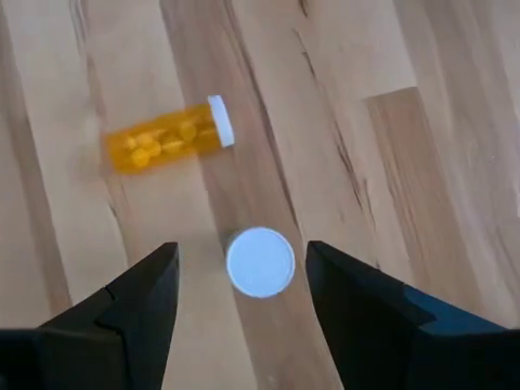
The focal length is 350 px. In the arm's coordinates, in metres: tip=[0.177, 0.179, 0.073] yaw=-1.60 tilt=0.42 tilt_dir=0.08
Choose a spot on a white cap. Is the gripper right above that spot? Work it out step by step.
White cap: at (261, 261)
Going straight down, the gripper lands at: (245, 247)
Offset right in the image ≈ 0.006 m
Offset up in the image ≈ -0.005 m
Image right, in the arm's axes = (cos(yaw), sin(yaw)) = (cos(-1.60), sin(-1.60)) = (-0.029, -1.000)
Image up, in the arm's axes = (-sin(yaw), cos(yaw)) = (1.000, -0.029)
Move = offset right × image right + offset up × image up = 0.006 × (-0.029, -1.000) + (-0.005) × (1.000, -0.029) = (-0.005, -0.006) m
Goal = tip + move = (0.177, 0.179) + (-0.005, -0.006) = (0.172, 0.173) m
Distance to move = √((-0.005)² + (-0.006)²) = 0.008 m
Lined up (within 0.02 m)? 0.008 < 0.02, so yes
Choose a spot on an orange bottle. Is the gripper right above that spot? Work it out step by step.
Orange bottle: at (170, 137)
Going straight down, the gripper lands at: (245, 247)
Offset right in the image ≈ -0.039 m
Offset up in the image ≈ 0.054 m
Image right, in the arm's axes = (cos(yaw), sin(yaw)) = (cos(-1.60), sin(-1.60)) = (-0.029, -1.000)
Image up, in the arm's axes = (-sin(yaw), cos(yaw)) = (1.000, -0.029)
Move = offset right × image right + offset up × image up = -0.039 × (-0.029, -1.000) + 0.054 × (1.000, -0.029) = (0.055, 0.037) m
Goal = tip + move = (0.177, 0.179) + (0.055, 0.037) = (0.232, 0.216) m
Distance to move = √(0.055² + 0.037²) = 0.066 m
Lined up (within 0.02 m)? 0.066 ≥ 0.02, so no
